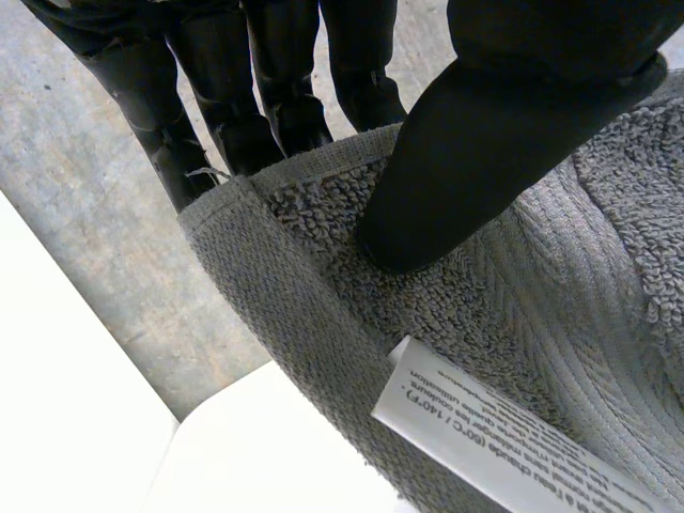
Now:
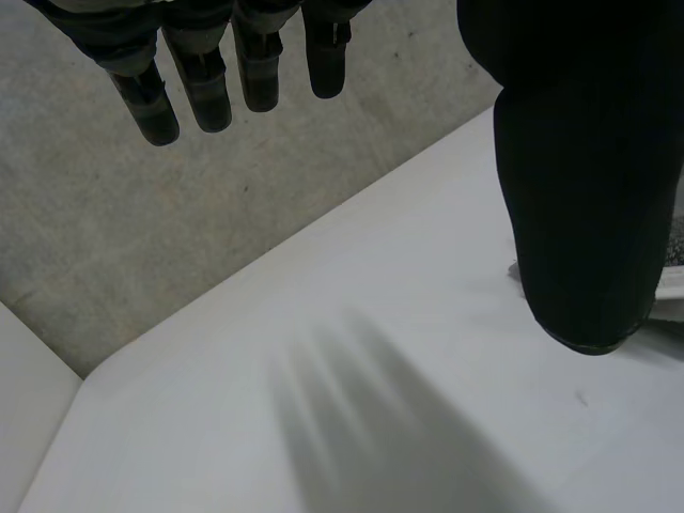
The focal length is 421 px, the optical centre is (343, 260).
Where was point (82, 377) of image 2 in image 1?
[180, 420]
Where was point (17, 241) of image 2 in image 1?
[134, 283]
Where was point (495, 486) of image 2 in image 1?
out of view
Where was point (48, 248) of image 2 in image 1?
[160, 291]
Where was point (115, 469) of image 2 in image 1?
out of view
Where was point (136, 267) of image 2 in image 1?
[236, 314]
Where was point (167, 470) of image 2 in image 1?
out of view
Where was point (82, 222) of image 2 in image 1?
[192, 268]
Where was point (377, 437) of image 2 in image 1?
out of view
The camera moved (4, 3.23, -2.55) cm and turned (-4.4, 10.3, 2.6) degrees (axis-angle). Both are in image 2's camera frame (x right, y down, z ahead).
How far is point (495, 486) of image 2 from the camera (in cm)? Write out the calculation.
Match in image 1: out of view, so can't triangulate
Depth ~ 20.7 cm
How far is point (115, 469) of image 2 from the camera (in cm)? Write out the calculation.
Match in image 1: out of view, so can't triangulate
Depth ~ 37.0 cm
